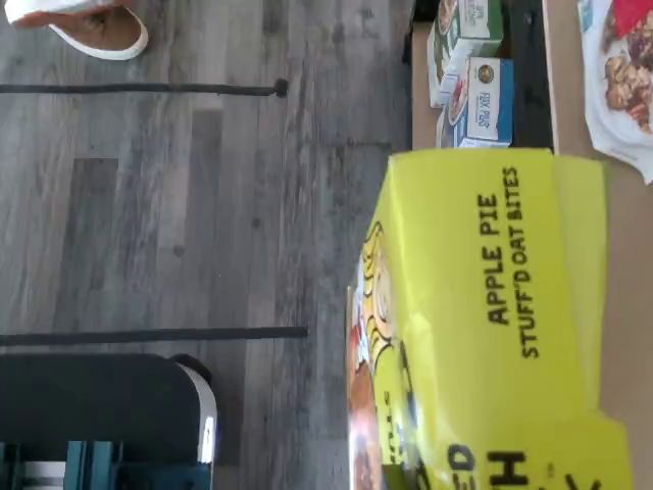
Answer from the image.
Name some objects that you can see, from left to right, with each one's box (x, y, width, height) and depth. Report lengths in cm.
- brown shoe: [50, 6, 99, 54], 116.3 cm
- green and white box: [428, 0, 75, 107], 85.7 cm
- blue and white box: [437, 57, 77, 91], 84.9 cm
- white snack bag: [579, 0, 74, 184], 30.7 cm

